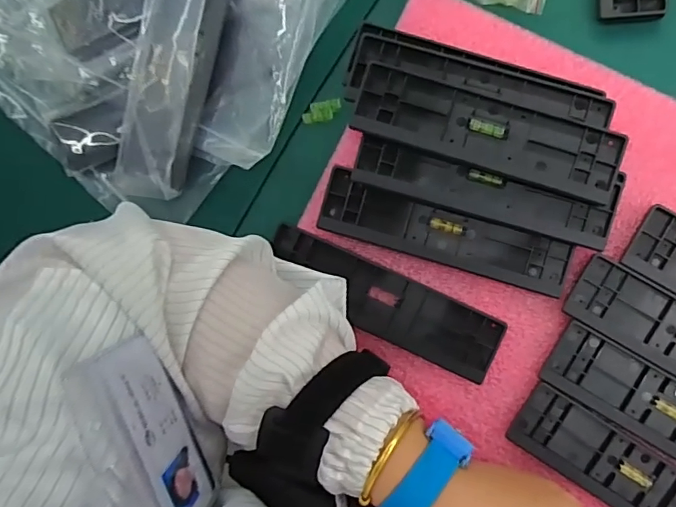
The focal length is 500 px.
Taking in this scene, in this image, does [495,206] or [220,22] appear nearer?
[495,206]

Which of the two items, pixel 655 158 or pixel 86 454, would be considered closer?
pixel 86 454

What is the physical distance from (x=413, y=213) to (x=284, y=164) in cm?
10.8

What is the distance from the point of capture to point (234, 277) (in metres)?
0.296

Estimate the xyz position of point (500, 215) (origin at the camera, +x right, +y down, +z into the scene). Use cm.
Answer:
(10.1, -2.3, 30.1)

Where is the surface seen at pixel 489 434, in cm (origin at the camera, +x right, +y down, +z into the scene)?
(9.7, 11.6, 30.1)

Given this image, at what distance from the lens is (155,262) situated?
0.281 metres

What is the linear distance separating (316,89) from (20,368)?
238 mm

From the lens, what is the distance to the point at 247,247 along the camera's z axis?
0.307 m

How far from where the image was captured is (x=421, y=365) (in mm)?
316

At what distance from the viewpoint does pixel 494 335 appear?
0.297m

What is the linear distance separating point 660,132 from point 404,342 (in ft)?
0.678

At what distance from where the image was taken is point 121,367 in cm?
24.1

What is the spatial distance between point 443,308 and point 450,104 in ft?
0.409

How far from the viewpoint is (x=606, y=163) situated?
10.76 inches

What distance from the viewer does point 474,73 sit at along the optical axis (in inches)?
12.07

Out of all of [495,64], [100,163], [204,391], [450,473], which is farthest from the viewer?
[100,163]

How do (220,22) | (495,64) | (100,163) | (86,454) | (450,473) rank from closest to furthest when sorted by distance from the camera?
1. (86,454)
2. (450,473)
3. (495,64)
4. (220,22)
5. (100,163)

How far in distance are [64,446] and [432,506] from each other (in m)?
0.163

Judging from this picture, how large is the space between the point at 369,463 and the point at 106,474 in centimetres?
11.3

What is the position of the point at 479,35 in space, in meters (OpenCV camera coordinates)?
(0.092, -0.138, 0.321)

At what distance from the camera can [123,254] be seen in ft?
0.909
